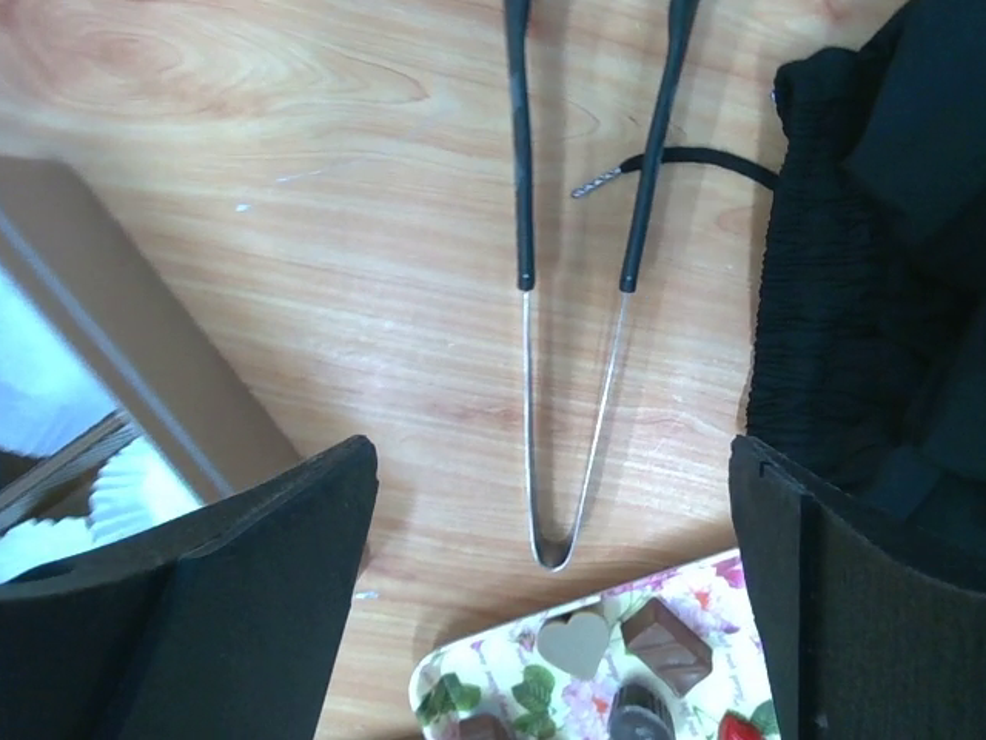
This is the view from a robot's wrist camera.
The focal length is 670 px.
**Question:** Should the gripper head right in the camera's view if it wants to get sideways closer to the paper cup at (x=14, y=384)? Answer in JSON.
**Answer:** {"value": "no"}

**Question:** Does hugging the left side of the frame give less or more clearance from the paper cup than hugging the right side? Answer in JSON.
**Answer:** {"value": "less"}

